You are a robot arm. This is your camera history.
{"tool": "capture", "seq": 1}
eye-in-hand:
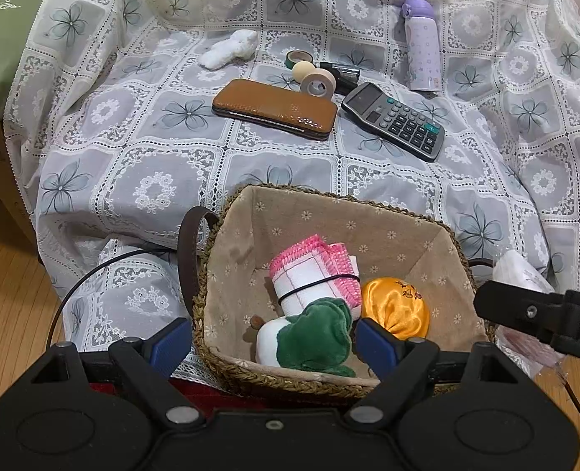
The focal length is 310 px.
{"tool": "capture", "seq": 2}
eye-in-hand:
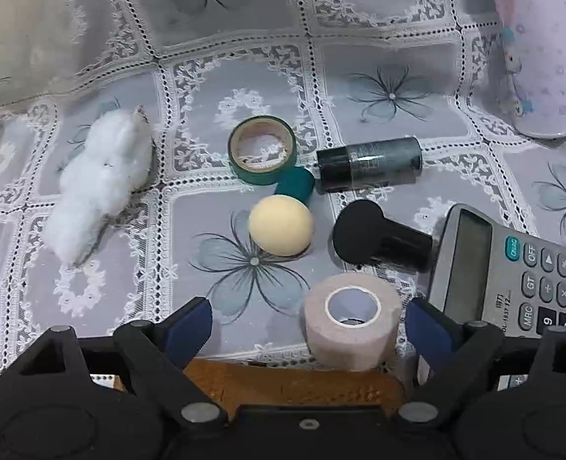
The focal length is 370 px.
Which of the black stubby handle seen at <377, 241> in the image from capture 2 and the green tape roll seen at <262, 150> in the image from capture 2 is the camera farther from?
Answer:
green tape roll
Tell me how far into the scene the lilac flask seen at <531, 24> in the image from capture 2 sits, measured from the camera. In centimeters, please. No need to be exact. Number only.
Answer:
19
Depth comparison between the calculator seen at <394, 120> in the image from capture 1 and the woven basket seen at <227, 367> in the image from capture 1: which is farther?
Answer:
calculator
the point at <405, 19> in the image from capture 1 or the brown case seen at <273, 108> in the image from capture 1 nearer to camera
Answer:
brown case seen at <273, 108> in the image from capture 1
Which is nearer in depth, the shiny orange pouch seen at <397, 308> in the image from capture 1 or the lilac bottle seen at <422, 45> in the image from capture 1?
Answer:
shiny orange pouch
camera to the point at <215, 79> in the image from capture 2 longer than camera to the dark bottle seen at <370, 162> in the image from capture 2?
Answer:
yes
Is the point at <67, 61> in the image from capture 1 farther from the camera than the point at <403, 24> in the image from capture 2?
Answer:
yes
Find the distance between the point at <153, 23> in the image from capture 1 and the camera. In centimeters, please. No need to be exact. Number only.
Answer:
47
